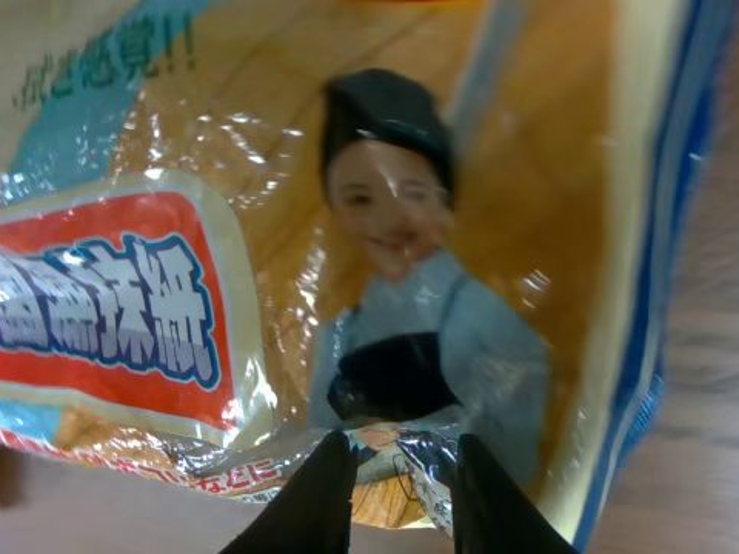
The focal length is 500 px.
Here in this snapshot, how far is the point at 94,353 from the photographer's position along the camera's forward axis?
11.4cm

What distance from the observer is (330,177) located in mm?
86

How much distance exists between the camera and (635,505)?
0.102m

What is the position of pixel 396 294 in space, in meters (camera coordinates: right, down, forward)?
(0.005, 0.003, 0.089)

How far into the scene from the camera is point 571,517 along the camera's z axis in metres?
0.097

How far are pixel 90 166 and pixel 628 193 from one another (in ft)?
0.322

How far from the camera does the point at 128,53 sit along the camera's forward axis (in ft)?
0.310

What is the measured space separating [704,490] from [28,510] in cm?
25.3

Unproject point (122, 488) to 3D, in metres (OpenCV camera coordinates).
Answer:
(-0.088, 0.076, 0.184)

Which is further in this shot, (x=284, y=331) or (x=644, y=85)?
(x=284, y=331)

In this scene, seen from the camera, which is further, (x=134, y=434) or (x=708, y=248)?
(x=134, y=434)

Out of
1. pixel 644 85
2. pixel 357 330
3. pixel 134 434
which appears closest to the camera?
pixel 644 85

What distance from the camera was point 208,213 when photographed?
93 mm

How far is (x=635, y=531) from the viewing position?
10.4cm

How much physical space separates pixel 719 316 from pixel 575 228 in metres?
0.031

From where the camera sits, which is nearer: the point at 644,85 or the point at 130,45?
the point at 644,85

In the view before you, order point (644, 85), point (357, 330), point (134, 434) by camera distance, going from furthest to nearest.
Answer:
point (134, 434) → point (357, 330) → point (644, 85)

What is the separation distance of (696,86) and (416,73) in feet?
0.140

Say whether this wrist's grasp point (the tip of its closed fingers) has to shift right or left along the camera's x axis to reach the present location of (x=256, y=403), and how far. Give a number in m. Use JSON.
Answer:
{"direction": "left", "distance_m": 0.028}

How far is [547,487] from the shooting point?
94 millimetres

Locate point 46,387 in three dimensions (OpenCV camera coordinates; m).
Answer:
(-0.078, 0.027, 0.125)

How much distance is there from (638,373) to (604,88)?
0.164ft

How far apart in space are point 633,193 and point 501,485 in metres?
0.049

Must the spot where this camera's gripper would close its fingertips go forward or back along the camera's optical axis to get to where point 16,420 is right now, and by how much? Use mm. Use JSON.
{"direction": "forward", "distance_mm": 39}

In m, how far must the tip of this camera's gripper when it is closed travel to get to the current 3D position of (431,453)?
0.007

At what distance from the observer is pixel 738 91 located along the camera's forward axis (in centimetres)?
7.0

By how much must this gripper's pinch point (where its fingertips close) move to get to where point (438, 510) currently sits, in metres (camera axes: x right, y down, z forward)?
(0.009, 0.015, 0.010)
